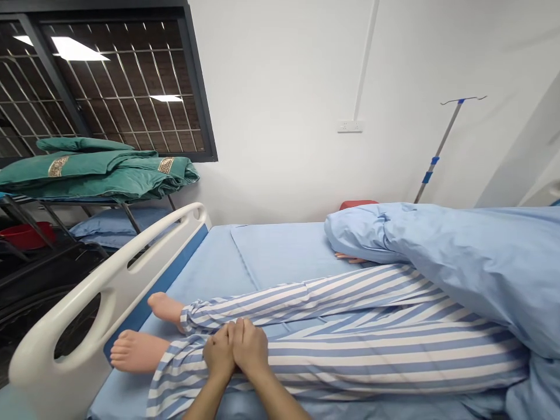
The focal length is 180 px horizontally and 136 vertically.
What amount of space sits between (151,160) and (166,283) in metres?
0.924

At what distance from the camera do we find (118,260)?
1.437 feet

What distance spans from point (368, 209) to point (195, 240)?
0.821 m

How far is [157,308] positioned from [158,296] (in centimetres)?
3.9

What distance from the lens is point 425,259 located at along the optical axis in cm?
48.9

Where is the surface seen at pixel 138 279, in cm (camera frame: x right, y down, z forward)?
(-40.6, 26.2, 49.5)

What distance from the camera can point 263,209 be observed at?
5.084ft

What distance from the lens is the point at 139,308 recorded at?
1.634 feet

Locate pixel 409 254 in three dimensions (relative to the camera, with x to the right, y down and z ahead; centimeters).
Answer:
(36.6, 16.6, 53.4)

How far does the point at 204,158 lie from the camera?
4.339 feet

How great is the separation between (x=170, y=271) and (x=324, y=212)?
1.270 metres

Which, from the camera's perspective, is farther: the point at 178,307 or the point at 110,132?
the point at 110,132

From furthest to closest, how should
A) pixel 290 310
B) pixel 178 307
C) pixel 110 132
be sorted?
pixel 110 132 → pixel 290 310 → pixel 178 307

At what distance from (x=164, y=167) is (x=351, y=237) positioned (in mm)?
1136

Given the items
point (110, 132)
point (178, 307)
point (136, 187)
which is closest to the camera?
point (178, 307)

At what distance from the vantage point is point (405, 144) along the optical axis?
4.311 feet

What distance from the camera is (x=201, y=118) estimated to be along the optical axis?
1.187 meters

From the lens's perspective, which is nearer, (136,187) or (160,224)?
(160,224)

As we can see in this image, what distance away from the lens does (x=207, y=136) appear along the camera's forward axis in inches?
48.66

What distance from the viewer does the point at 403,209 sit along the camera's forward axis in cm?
69.1

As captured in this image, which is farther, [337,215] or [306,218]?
[306,218]

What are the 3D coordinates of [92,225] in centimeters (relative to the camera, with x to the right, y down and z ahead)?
(-140.5, 15.6, 127.9)

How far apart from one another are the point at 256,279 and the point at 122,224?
3.982 feet
